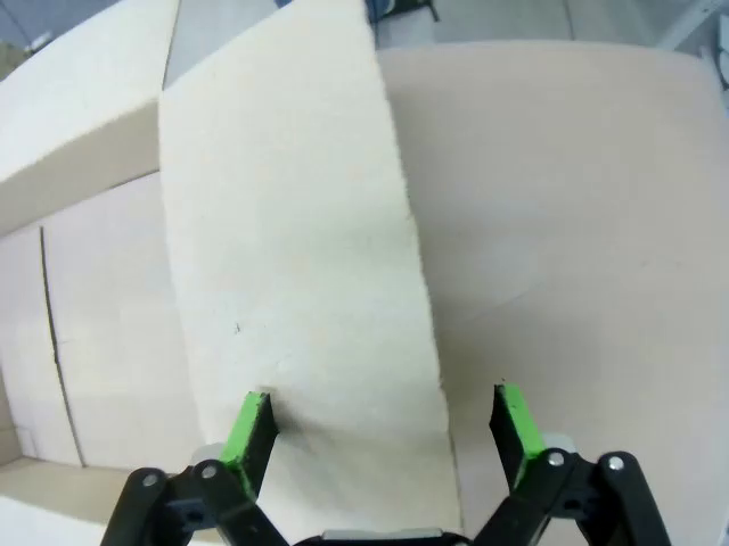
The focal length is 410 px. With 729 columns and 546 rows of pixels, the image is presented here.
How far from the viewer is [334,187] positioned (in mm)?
142

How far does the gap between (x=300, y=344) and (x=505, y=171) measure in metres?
0.194

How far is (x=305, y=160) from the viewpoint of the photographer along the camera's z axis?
146 mm

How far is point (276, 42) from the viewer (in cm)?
15.0

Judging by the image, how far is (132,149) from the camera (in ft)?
0.813

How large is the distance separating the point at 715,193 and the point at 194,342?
0.377 metres

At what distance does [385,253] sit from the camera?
13.5 centimetres

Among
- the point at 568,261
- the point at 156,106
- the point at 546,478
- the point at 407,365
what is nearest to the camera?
the point at 546,478

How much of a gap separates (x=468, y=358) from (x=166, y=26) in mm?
300

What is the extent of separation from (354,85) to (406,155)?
0.465 feet

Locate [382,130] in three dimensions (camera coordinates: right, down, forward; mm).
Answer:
(6, -52, 133)

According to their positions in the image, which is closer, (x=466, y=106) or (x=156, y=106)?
(x=156, y=106)

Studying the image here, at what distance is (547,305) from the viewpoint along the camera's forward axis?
260 millimetres

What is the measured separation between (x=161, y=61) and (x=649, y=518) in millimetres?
300

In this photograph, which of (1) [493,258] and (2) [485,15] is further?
(2) [485,15]

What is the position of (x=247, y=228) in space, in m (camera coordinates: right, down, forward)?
(-0.047, -0.022, 0.160)

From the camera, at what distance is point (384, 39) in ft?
3.513

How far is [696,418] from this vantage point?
240mm

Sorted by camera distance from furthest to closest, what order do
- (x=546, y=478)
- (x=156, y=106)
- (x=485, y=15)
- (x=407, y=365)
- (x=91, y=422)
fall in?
(x=485, y=15) → (x=91, y=422) → (x=156, y=106) → (x=407, y=365) → (x=546, y=478)

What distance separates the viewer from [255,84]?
0.155m

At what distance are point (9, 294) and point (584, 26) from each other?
59.28 inches

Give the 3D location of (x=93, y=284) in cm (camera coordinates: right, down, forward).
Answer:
(-23.7, 0.2, 30.6)

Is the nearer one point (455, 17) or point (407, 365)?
point (407, 365)
